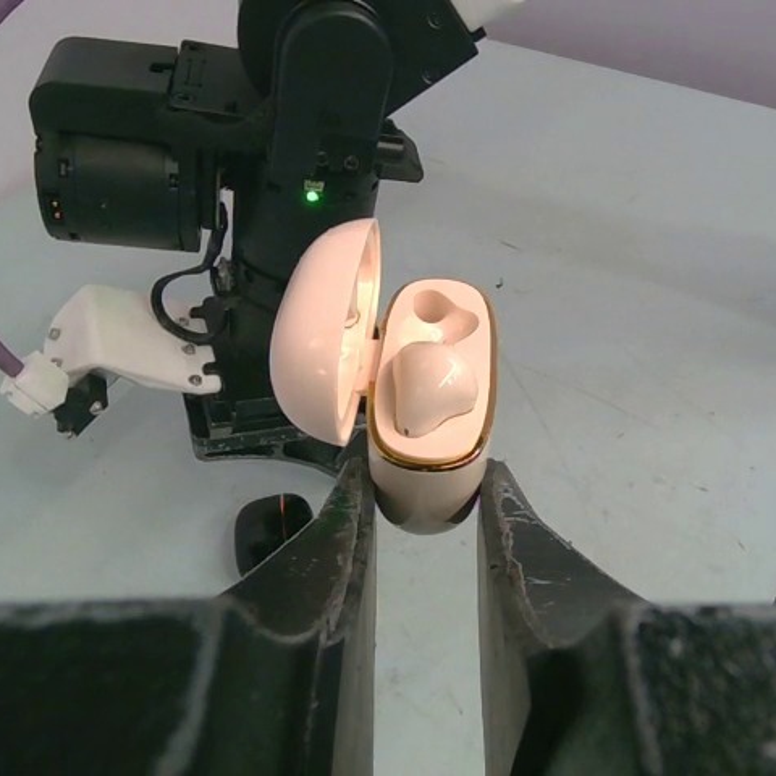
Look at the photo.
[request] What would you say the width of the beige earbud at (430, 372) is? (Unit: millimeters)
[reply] 14 mm
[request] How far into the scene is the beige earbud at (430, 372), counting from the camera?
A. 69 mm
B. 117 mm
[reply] B. 117 mm
